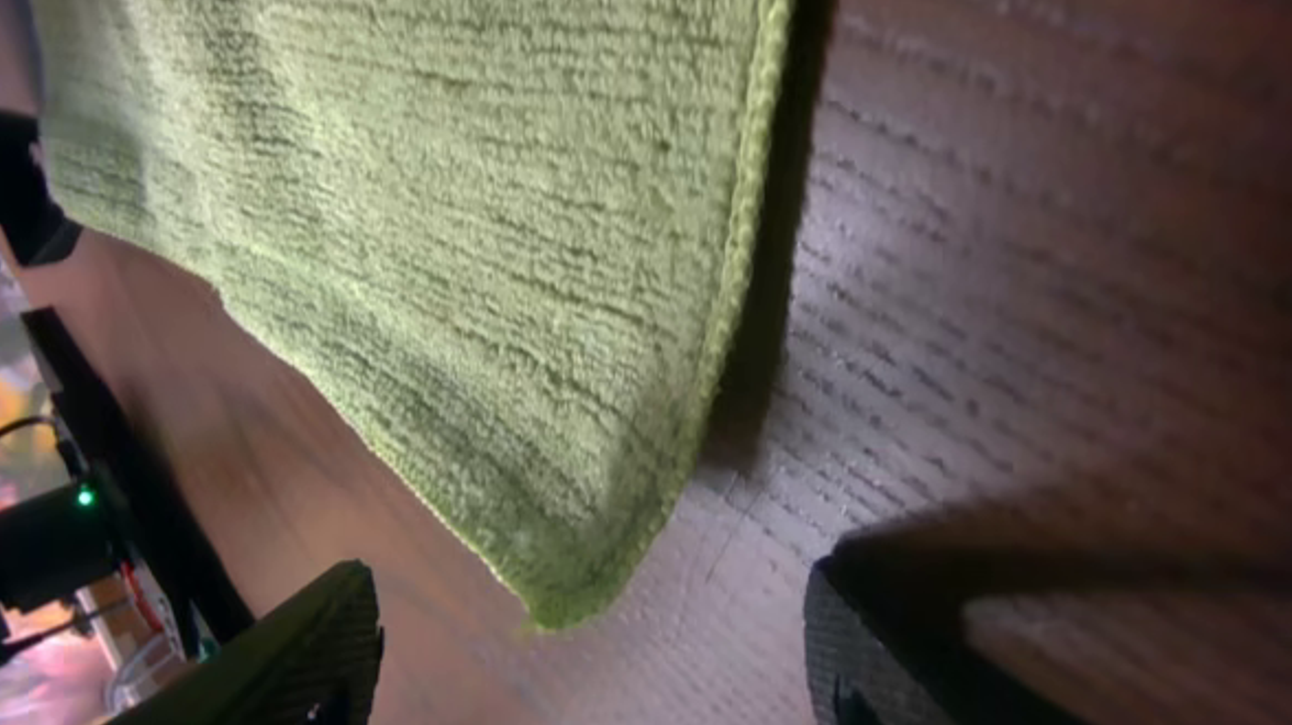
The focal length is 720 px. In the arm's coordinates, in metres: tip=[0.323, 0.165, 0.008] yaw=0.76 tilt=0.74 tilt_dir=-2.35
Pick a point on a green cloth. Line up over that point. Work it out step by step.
Green cloth: pixel (431, 146)
Where the gripper would land: (624, 580)
Gap right in the image ≈ -0.055 m
Gap up in the image ≈ 0.051 m
Image right, in the arm's axes = (cos(yaw), sin(yaw)) = (cos(0.76), sin(0.76)) = (0.725, 0.689)
Image up, in the arm's axes = (-sin(yaw), cos(yaw)) = (-0.689, 0.725)
Move = gap right × image right + gap up × image up = -0.055 × (0.725, 0.689) + 0.051 × (-0.689, 0.725) = (-0.075, -0.001) m
Goal = tip + move = (0.323, 0.165) + (-0.075, -0.001) = (0.248, 0.164) m
Distance to move = √((-0.075)² + (-0.001)²) = 0.075 m
Lined up before moving (within 0.02 m)? 0.075 ≥ 0.02, so no
